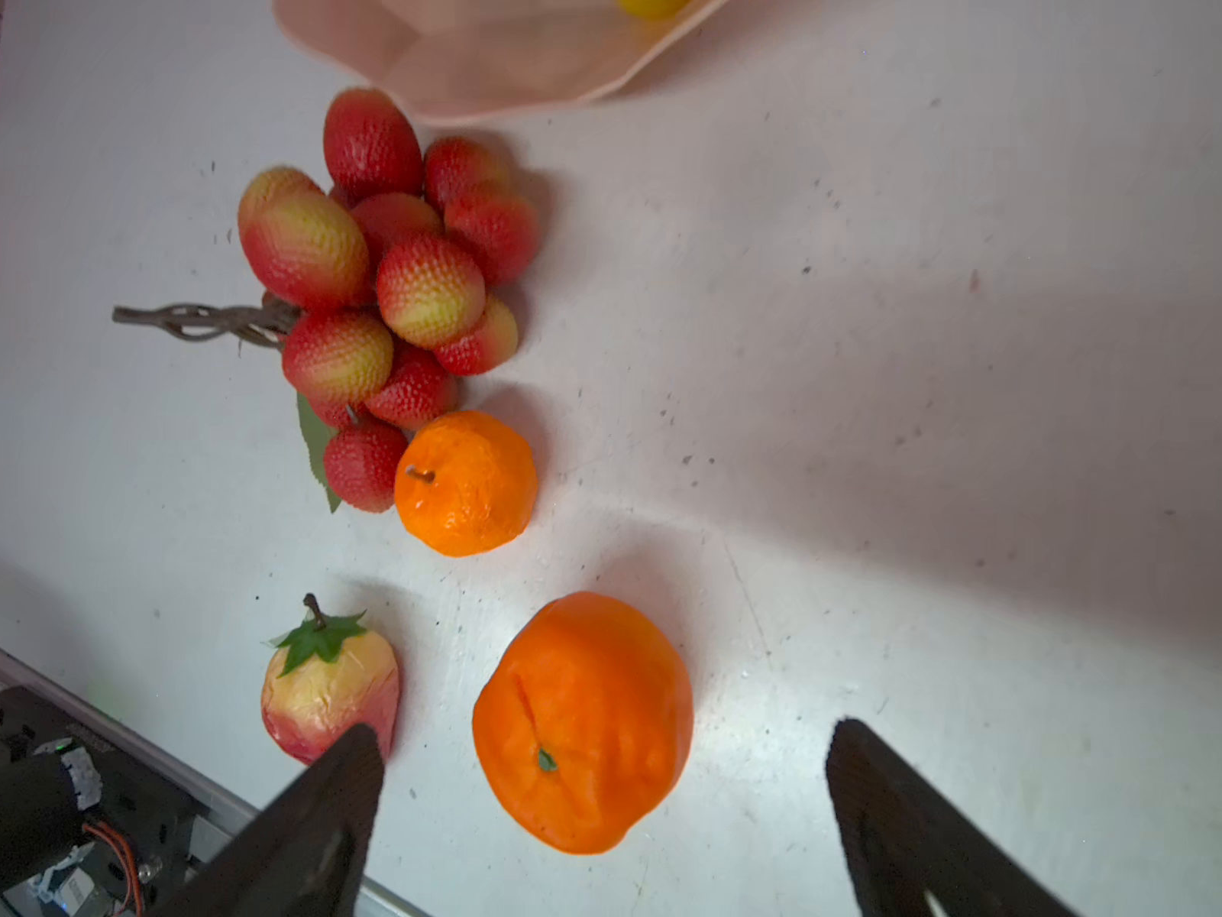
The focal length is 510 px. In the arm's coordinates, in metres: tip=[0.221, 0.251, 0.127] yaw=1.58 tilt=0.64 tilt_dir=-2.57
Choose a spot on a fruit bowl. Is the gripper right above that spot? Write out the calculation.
Fruit bowl: pixel (470, 62)
Spot straight below the gripper: (705, 607)
Error right in the picture ≈ -0.091 m
Error up in the picture ≈ 0.214 m
Picture right, in the arm's axes = (cos(yaw), sin(yaw)) = (cos(1.58), sin(1.58)) = (-0.009, 1.000)
Picture up, in the arm's axes = (-sin(yaw), cos(yaw)) = (-1.000, -0.009)
Move = error right × picture right + error up × picture up = -0.091 × (-0.009, 1.000) + 0.214 × (-1.000, -0.009) = (-0.213, -0.093) m
Target = tip + move = (0.221, 0.251) + (-0.213, -0.093) = (0.008, 0.158) m
Length of the move = √((-0.213)² + (-0.093)²) = 0.232 m
Lined up (within 0.02 m)? 0.232 ≥ 0.02, so no
